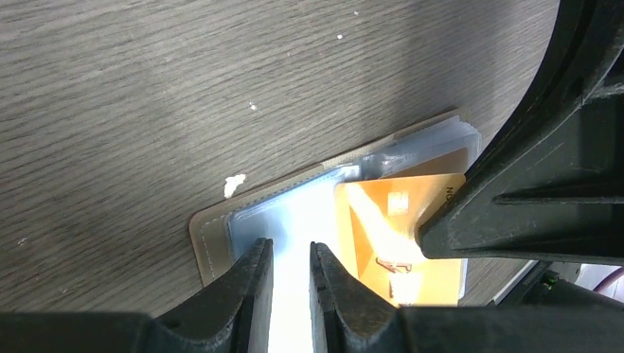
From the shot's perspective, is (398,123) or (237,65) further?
(398,123)

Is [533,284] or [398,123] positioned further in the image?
[533,284]

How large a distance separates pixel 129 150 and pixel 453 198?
0.123 meters

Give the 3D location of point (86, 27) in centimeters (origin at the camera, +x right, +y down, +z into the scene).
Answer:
(-5.6, -3.7, 10.1)

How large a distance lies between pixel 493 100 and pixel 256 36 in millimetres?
165

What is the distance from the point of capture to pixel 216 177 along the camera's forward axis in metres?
0.135

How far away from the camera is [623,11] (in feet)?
0.403

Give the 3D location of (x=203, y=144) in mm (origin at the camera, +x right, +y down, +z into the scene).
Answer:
(-35, -10, 129)

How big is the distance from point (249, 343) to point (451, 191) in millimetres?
119

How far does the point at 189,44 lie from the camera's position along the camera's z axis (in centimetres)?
11.9

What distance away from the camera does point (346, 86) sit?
0.164 meters

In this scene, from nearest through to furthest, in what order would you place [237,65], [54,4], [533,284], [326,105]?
[54,4] → [237,65] → [326,105] → [533,284]

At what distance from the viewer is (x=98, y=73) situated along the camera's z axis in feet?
0.345

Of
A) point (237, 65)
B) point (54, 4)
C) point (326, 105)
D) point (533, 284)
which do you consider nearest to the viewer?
point (54, 4)

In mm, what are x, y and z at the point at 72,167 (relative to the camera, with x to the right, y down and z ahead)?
(-64, -2, 106)

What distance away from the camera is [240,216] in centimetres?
14.4

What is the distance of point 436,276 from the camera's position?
189mm

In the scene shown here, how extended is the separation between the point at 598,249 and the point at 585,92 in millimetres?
61

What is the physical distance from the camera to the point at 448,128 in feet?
0.672

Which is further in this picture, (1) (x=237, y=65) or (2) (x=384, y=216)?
(2) (x=384, y=216)

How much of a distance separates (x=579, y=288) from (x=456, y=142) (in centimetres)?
24.1

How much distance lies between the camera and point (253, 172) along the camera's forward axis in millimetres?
145

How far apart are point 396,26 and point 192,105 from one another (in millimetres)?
96
